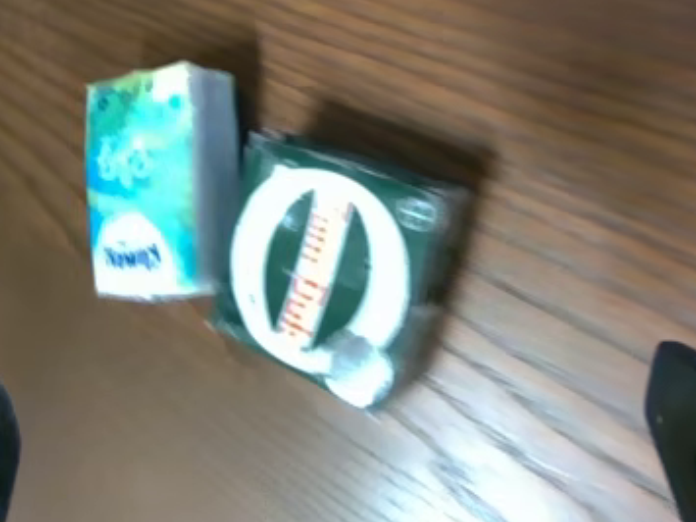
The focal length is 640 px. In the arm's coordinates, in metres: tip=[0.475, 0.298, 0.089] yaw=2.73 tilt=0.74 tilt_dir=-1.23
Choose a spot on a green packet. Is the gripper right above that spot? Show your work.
Green packet: at (346, 226)
Where the gripper would land: (493, 338)
Gap right in the image ≈ -0.033 m
Gap up in the image ≈ 0.030 m
Image right, in the arm's axes = (cos(yaw), sin(yaw)) = (cos(2.73), sin(2.73)) = (-0.916, 0.400)
Image up, in the arm's axes = (-sin(yaw), cos(yaw)) = (-0.400, -0.916)
Move = gap right · image right + gap up · image up = -0.033 · (-0.916, 0.400) + 0.030 · (-0.400, -0.916) = (0.018, -0.041) m
Target = tip + move = (0.475, 0.298) + (0.018, -0.041) = (0.493, 0.257) m
Distance to move = √(0.018² + (-0.041)²) = 0.045 m
Lined up (within 0.02 m)? 0.045 ≥ 0.02, so no
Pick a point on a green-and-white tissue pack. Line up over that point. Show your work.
Green-and-white tissue pack: at (163, 126)
Where the gripper would land: (493, 338)
Gap right in the image ≈ -0.096 m
Gap up in the image ≈ 0.062 m
Image right, in the arm's axes = (cos(yaw), sin(yaw)) = (cos(2.73), sin(2.73)) = (-0.916, 0.400)
Image up, in the arm's axes = (-sin(yaw), cos(yaw)) = (-0.400, -0.916)
Move = gap right · image right + gap up · image up = -0.096 · (-0.916, 0.400) + 0.062 · (-0.400, -0.916) = (0.063, -0.095) m
Target = tip + move = (0.475, 0.298) + (0.063, -0.095) = (0.538, 0.203) m
Distance to move = √(0.063² + (-0.095)²) = 0.114 m
Lined up before moving (within 0.02 m)? 0.114 ≥ 0.02, so no
